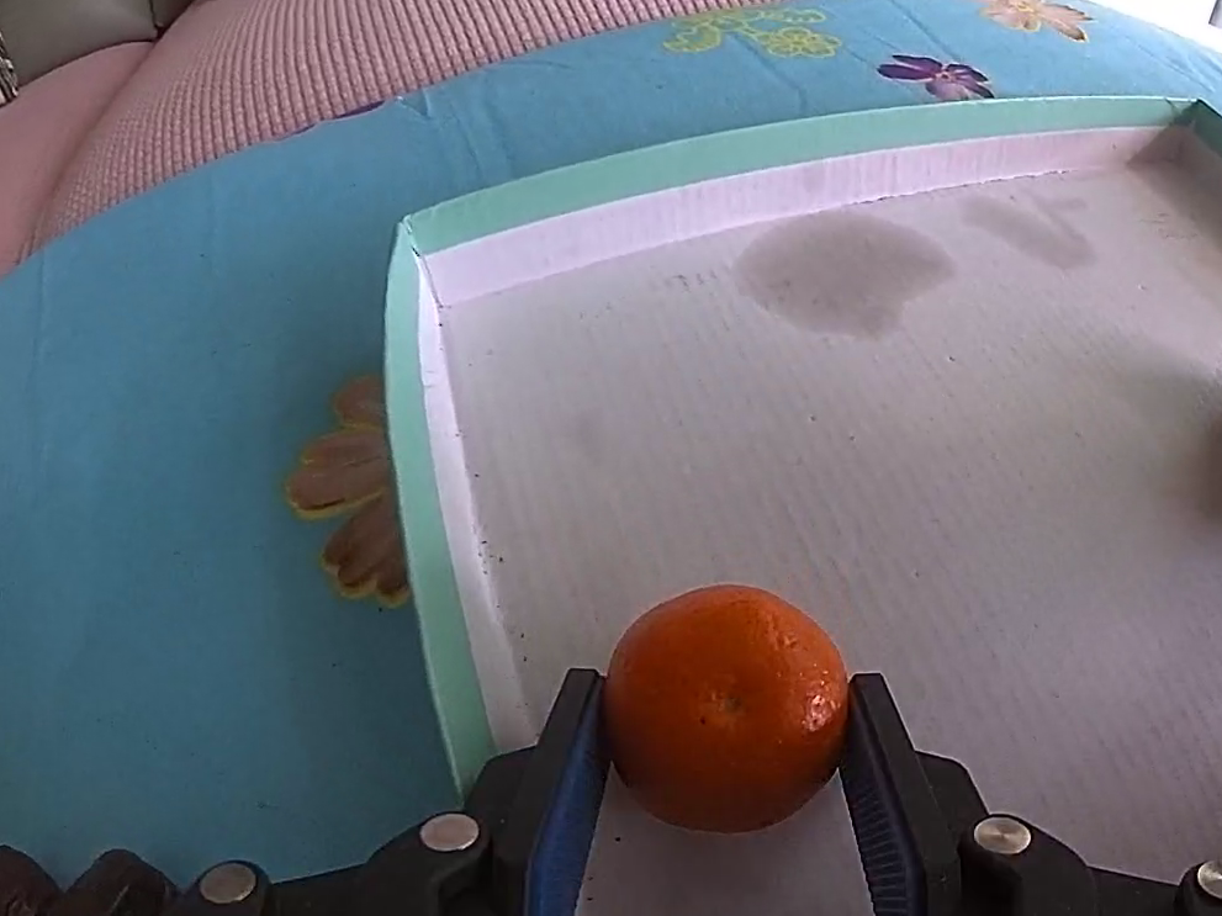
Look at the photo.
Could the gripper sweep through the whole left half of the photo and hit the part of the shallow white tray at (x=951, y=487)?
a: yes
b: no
b
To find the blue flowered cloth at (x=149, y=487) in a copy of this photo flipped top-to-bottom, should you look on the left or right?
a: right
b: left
b
